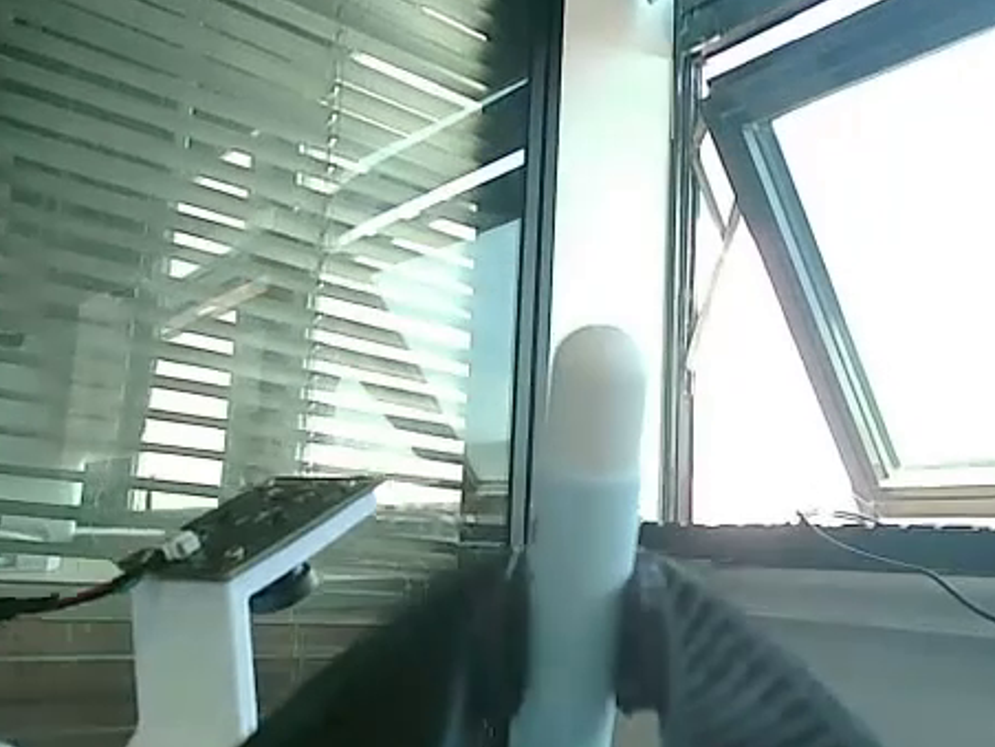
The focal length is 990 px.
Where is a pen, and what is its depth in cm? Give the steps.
Position in the image: (573, 521)
Edges: (528, 617), (616, 626)
Span in pixels = √((616 − 528)² + (626 − 617)²) = 88 px
Actual span ≈ 1.1 cm
Distance = focal length × actual span ÷ span in pixels = 990 × 1.1 ÷ 88 = 12.4 cm
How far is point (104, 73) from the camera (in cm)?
73.2
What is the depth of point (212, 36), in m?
0.79
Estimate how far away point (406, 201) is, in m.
0.87
